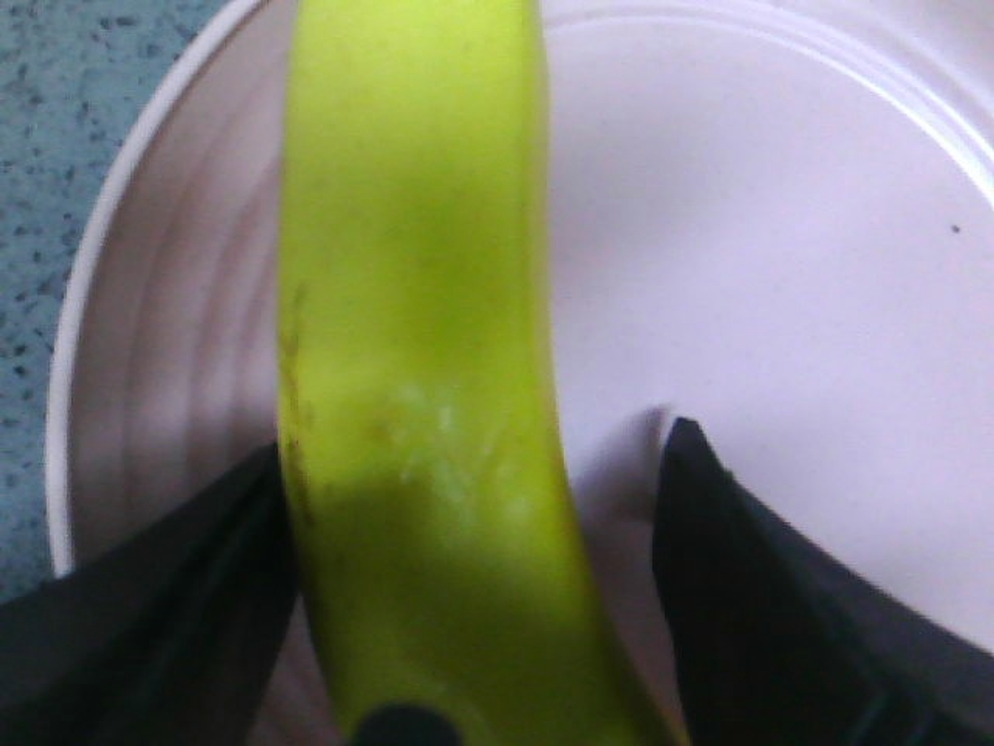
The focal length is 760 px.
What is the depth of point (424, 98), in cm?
9.8
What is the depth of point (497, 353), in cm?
9.6
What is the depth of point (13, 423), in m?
0.131
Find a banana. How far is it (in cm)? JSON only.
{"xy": [454, 602], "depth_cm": 9.3}
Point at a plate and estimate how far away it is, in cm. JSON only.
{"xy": [771, 185], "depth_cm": 14.4}
